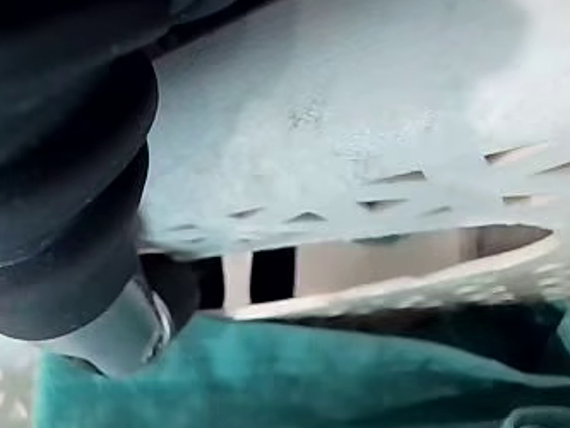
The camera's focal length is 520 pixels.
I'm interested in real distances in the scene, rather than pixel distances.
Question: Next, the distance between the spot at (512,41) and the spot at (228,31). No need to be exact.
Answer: distance from the spot at (512,41) to the spot at (228,31) is roughly 3 centimeters

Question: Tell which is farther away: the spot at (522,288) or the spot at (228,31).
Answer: Of the spot at (522,288) and the spot at (228,31), the one sitting further away is the spot at (522,288).

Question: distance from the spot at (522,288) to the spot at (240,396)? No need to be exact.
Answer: Straight-line distance, the spot at (522,288) to the spot at (240,396): 9 centimeters.

